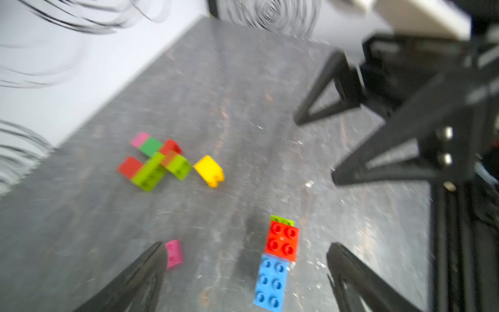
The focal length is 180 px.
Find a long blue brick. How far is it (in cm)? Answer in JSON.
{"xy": [270, 283], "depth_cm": 20.3}
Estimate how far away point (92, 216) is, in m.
0.31
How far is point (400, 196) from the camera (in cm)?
29.8
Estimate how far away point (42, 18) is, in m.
0.32
